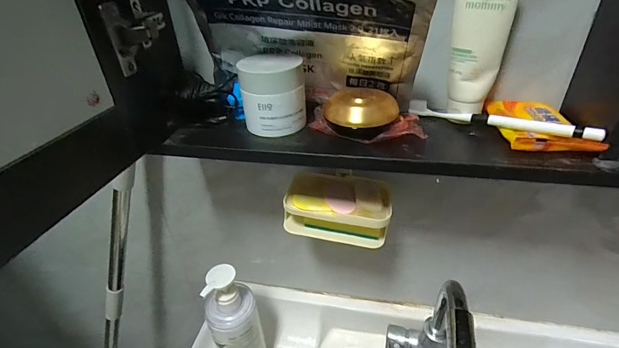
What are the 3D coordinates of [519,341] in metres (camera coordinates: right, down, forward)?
(0.360, 0.288, 0.595)

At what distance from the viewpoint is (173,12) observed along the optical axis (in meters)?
0.423

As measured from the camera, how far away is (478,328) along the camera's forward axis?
1.968ft

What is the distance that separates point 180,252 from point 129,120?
0.410 metres

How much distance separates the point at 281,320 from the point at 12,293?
3.142 ft

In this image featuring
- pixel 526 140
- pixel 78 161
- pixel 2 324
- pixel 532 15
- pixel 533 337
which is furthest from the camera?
pixel 2 324

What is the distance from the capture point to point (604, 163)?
0.307 meters

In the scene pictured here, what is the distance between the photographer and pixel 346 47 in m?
0.375

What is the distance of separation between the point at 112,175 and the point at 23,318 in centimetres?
125.4

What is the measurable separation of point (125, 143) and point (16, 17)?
0.423 feet

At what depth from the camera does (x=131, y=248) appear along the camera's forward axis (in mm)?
726

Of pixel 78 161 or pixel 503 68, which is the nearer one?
pixel 78 161

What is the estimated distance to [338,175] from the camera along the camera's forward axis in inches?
19.29

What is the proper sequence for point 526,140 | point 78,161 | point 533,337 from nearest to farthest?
point 78,161 → point 526,140 → point 533,337

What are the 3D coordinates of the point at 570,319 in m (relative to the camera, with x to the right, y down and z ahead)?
(0.448, 0.250, 0.594)

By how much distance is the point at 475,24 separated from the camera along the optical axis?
341 millimetres

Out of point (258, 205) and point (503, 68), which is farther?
point (258, 205)

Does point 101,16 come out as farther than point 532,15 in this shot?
No

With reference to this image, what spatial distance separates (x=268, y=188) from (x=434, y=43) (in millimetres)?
357

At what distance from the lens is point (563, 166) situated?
1.019 ft

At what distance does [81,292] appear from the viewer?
1.291 meters

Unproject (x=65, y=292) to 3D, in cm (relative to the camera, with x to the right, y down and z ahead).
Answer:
(-87.0, 42.4, 123.8)

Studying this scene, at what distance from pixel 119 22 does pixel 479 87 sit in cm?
35.4
